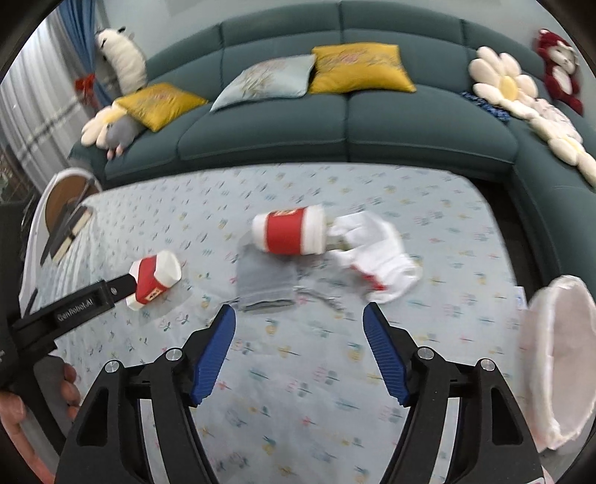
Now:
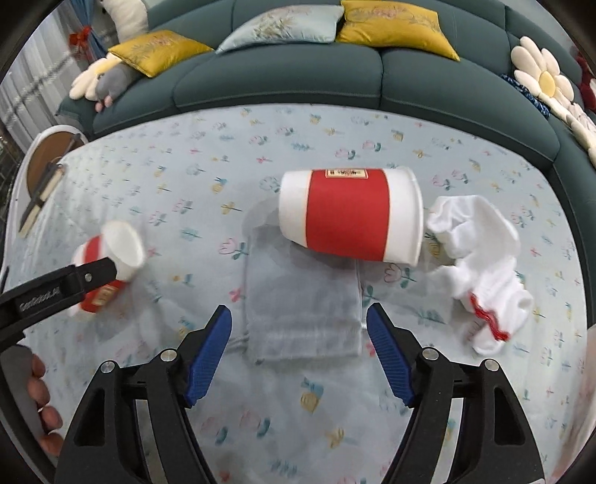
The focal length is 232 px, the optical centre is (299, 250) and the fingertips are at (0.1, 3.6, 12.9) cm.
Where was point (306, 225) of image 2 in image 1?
[267, 241]
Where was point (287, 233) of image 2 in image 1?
[258, 246]
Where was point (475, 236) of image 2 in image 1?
[364, 235]
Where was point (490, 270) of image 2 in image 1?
[371, 252]
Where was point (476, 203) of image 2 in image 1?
[365, 215]
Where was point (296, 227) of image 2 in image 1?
[261, 242]
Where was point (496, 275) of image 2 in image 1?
[378, 255]
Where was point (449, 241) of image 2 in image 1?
[345, 240]
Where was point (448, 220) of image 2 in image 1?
[344, 228]
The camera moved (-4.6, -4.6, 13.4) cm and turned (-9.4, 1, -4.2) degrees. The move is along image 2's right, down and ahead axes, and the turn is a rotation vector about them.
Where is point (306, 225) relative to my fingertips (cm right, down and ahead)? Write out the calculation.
In image 1: (267, 241)
Lens distortion: small
With the camera's turn undone = (267, 241) rotated by (9.4, -1, 4.2) degrees = (264, 200)
Shift in x = 264 - 306 = -42 px
Pixels from centre = 264 - 299 = -35 px
Depth = (focal length * move right - pixels from centre * move ahead) / shift = (232 * (-4.6) - (-35) * 13.4) / (-42) = (-1067.2 - (-469)) / (-42) = -598.2 / (-42) = 14.2 cm
Right of the camera = (x - centre x) * depth / focal length = (306 - 299) * 14.2 / 232 = 0.4 cm
Down from the camera = (y - centre y) * depth / focal length = (225 - 250) * 14.2 / 232 = -1.5 cm
Offset = (right, down, depth) - fingertips = (0.4, -1.5, 14.2) - (0.1, 3.6, 12.9) = (0.3, -5.1, 1.3) cm
Between the fingers? no
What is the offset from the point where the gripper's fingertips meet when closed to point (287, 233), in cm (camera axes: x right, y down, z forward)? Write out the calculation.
In image 1: (258, 246)
Lens distortion: small
With the camera's turn undone = (258, 246) rotated by (9.4, -1, 4.2) degrees = (255, 204)
Shift in x = 255 - 287 = -32 px
Pixels from centre = 255 - 299 = -44 px
Depth = (focal length * move right - pixels from centre * move ahead) / shift = (232 * (-4.6) - (-44) * 13.4) / (-32) = (-1067.2 - (-589.6)) / (-32) = -477.6 / (-32) = 14.9 cm
Right of the camera = (x - centre x) * depth / focal length = (287 - 299) * 14.9 / 232 = -0.8 cm
Down from the camera = (y - centre y) * depth / focal length = (233 - 250) * 14.9 / 232 = -1.1 cm
Offset = (right, down, depth) - fingertips = (-0.8, -1.1, 14.9) - (0.1, 3.6, 12.9) = (-0.9, -4.7, 2.0) cm
Between the fingers? no
